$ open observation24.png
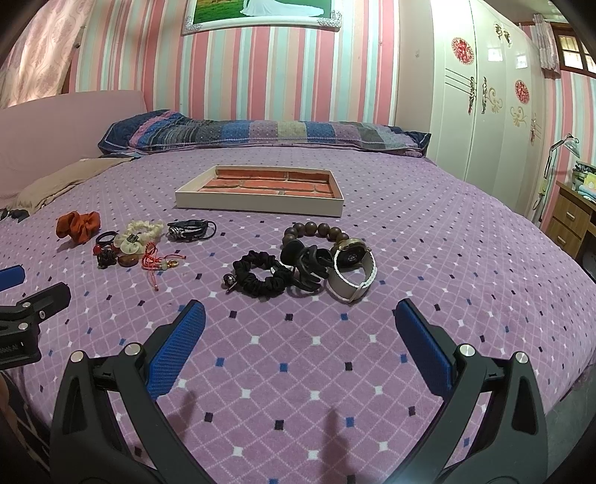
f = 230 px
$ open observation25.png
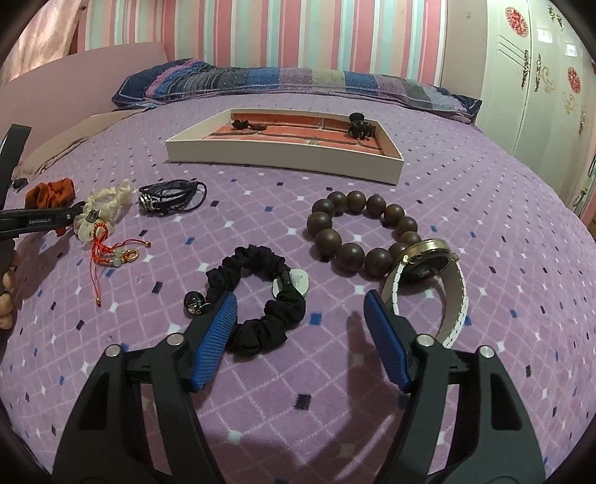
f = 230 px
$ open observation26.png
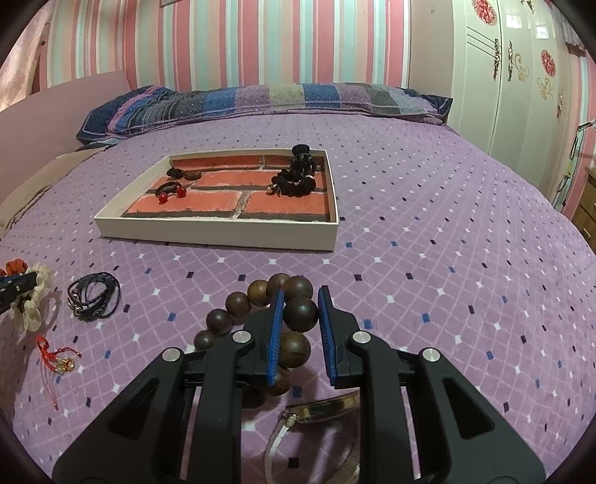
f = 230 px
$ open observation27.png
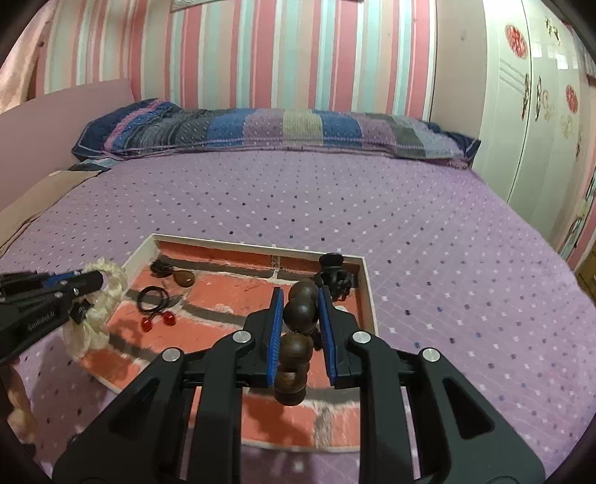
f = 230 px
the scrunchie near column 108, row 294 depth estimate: 12.7 cm
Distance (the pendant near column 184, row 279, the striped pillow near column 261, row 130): 76.4 cm
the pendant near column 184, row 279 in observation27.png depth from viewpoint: 28.4 cm
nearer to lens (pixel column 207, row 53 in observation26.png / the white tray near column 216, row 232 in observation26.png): the white tray near column 216, row 232 in observation26.png
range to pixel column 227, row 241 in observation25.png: 17.3 cm
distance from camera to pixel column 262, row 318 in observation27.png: 8.8 cm
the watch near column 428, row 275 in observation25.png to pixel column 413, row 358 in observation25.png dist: 9.6 cm
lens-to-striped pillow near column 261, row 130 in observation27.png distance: 86.6 cm
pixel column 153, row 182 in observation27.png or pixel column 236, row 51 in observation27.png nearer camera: pixel column 153, row 182 in observation27.png
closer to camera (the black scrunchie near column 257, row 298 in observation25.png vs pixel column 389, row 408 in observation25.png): pixel column 389, row 408 in observation25.png
